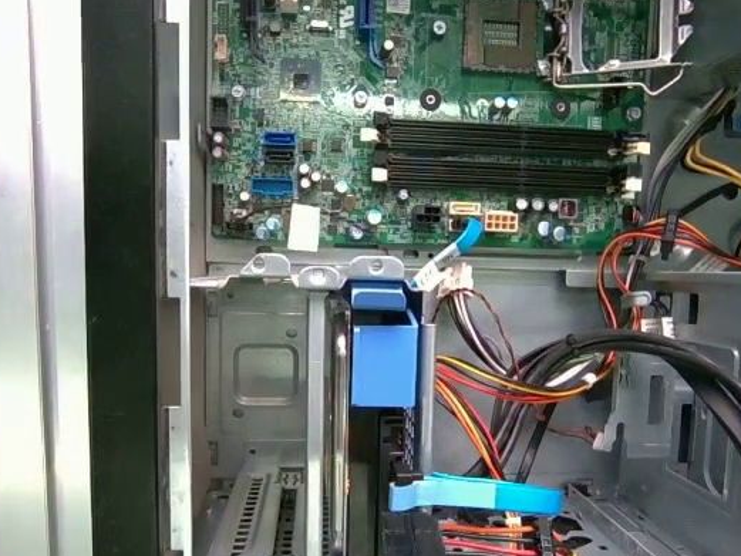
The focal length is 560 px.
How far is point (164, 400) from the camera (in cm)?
16.4
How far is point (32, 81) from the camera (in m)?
0.148
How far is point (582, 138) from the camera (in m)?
0.319
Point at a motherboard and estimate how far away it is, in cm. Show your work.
Location: (388, 100)
Edge pixels: (210, 106), (643, 111)
Size in the image = sqrt((643 - 210)^2 + (111 - 106)^2) = 433 px
Actual size ≈ 24.7 cm
Distance = focal length * actual size / size in the image = 560 * 24.7 / 433 = 31.9 cm
